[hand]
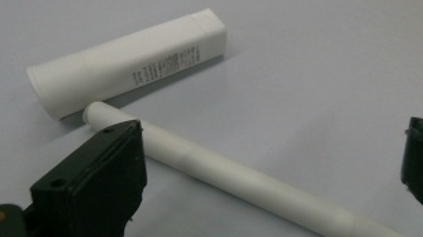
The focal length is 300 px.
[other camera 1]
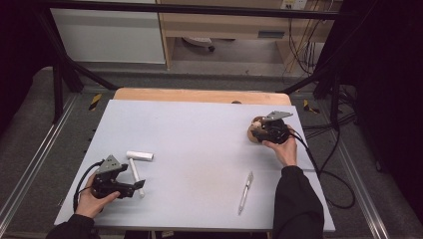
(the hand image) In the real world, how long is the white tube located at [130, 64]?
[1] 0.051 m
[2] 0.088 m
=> [2] 0.088 m
